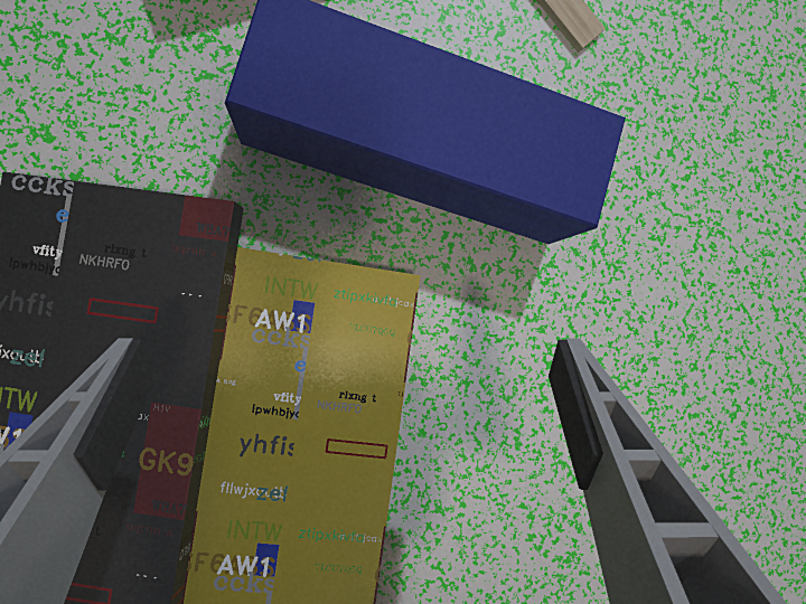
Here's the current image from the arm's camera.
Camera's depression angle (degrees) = 80°
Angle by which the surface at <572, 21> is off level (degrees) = 0°
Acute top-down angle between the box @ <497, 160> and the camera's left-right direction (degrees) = 16°
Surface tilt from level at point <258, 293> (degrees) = 0°
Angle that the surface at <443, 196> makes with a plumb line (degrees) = 0°
